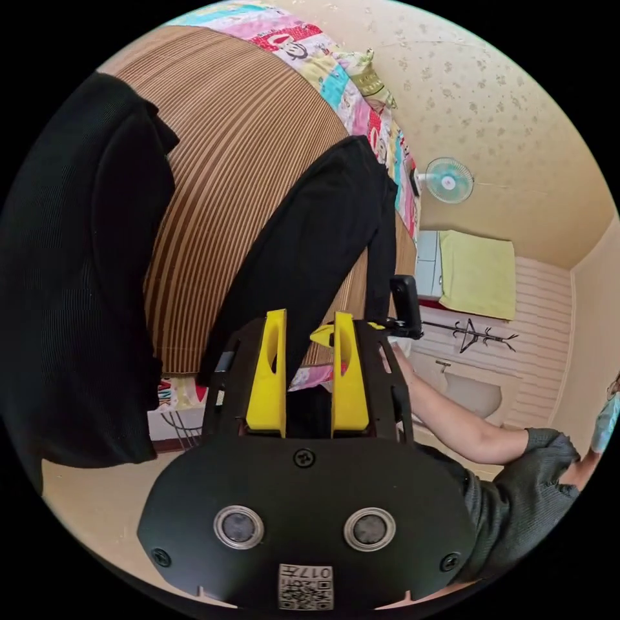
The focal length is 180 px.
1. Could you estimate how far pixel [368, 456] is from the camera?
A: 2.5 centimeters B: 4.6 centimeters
B
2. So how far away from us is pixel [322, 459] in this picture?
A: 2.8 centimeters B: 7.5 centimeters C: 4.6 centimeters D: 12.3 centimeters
C
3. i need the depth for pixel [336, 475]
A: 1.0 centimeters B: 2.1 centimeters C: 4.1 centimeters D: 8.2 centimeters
C
